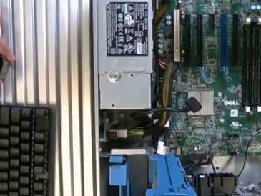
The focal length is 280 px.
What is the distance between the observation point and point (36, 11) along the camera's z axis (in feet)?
1.756

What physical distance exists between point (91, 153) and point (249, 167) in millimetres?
290

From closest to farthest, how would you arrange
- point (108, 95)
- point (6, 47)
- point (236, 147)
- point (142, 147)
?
point (108, 95) → point (142, 147) → point (236, 147) → point (6, 47)

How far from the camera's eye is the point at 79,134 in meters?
0.517

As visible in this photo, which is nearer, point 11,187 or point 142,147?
point 142,147

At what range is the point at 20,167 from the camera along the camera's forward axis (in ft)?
1.616

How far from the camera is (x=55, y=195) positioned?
1.696 feet

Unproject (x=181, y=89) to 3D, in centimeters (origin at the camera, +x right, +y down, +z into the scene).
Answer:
(8.9, -1.4, 49.3)

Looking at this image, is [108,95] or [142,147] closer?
[108,95]

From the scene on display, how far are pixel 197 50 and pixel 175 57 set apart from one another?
0.041 metres

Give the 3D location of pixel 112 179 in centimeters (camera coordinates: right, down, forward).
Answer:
(-2.4, 10.6, 35.7)

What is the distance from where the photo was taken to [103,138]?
0.369m

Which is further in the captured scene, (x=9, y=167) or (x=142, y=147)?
(x=9, y=167)

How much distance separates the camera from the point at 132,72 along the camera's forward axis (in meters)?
0.351

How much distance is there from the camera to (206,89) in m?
0.487

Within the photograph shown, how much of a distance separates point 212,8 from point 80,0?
234 mm

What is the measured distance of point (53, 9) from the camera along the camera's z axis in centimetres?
53.2

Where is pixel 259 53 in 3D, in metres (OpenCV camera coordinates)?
(0.224, -0.078, 0.483)

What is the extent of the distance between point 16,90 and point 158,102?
26.6 cm

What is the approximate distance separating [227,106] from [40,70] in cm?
34.3

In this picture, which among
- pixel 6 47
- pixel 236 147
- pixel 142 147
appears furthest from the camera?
pixel 6 47

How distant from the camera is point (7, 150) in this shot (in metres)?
0.493

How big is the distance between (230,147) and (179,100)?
123 mm
